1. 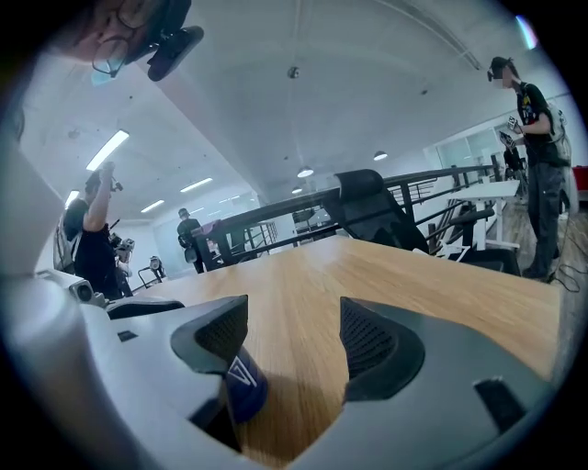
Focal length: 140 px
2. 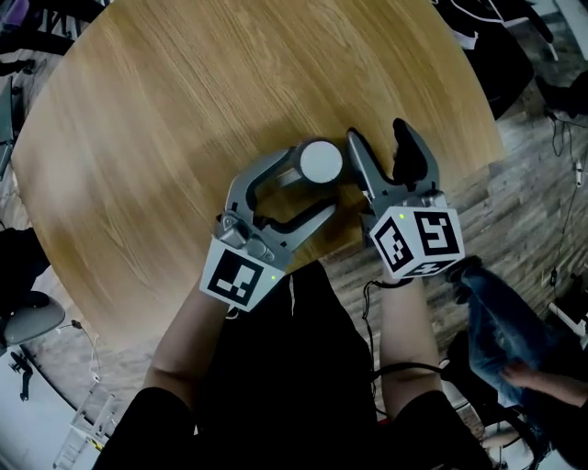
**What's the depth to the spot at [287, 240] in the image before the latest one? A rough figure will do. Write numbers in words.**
eighty-five centimetres

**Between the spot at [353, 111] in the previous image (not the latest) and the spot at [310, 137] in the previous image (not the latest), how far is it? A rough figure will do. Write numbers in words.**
one hundred thirty-nine centimetres

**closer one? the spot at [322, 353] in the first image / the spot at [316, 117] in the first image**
the spot at [322, 353] in the first image

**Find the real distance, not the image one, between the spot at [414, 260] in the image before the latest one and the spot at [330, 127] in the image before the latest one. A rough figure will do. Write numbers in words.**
four hundred thirty-four centimetres

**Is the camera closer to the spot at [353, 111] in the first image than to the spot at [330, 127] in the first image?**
yes

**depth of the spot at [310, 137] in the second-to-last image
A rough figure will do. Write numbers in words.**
three hundred fifty-three centimetres

